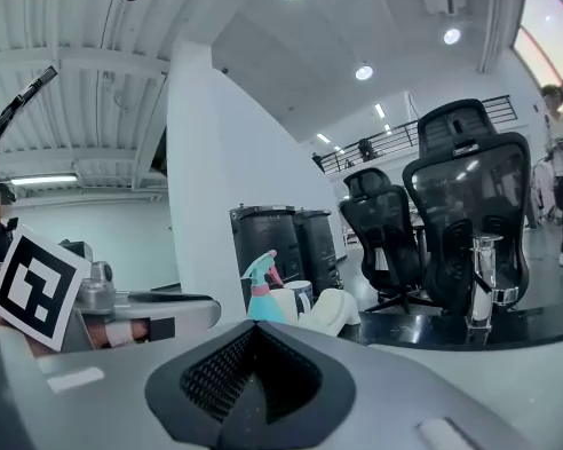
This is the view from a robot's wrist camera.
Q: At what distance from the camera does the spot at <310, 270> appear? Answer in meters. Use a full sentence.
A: The distance between the lens and the spot at <310, 270> is 1.76 m.
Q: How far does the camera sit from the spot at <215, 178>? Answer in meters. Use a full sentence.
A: The distance between the lens and the spot at <215, 178> is 0.82 m.
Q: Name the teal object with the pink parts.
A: A spray bottle
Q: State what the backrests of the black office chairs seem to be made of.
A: Mesh fabric
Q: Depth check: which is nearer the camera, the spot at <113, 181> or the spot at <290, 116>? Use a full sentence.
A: Comparing the spot at <113, 181> and the spot at <290, 116>, the smaller distance from the camera belongs to the spot at <113, 181>.
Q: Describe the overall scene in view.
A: A wide-angle view shows a bright indoor workspace with white walls, a high ceiling and an upper level behind a railing. Office chairs and dark bins stand beyond a table holding a few items, and a black-and-white square marker is on the left. Part of the gripper fills the bottom of the view.
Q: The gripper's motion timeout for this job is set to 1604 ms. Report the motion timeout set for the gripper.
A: The gripper's motion timeout is 1604 ms.
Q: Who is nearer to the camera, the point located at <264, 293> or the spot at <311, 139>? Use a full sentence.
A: Of the point located at <264, 293> and the spot at <311, 139>, nearest the camera position is the point located at <264, 293>.
